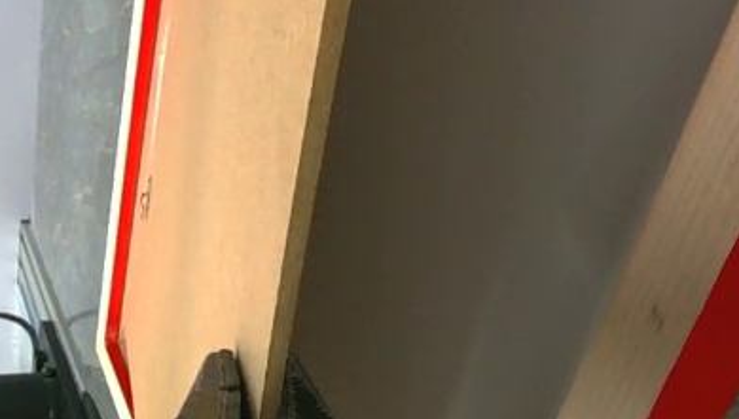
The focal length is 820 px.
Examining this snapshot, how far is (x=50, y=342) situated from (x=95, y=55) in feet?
0.849

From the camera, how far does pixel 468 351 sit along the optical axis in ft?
0.650

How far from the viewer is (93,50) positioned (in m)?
0.562

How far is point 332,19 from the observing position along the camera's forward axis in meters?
0.104

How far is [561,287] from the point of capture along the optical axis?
17.2 centimetres

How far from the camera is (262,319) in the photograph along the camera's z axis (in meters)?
0.119

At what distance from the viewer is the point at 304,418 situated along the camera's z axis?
0.344ft

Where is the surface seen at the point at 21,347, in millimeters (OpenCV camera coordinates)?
(-373, 147, 831)

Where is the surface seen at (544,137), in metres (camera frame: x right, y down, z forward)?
(0.036, -0.015, 0.179)

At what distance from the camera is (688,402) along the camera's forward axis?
0.141 m

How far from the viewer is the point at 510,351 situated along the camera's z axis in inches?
7.30

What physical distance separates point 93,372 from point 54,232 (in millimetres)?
183

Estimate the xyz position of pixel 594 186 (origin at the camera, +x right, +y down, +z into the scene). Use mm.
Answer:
(43, -4, 166)

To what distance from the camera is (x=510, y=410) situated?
0.183 meters

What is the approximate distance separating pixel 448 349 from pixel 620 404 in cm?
5.8

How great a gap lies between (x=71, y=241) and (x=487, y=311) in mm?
517

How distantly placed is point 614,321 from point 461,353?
0.053 metres

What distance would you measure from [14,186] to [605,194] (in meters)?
0.818
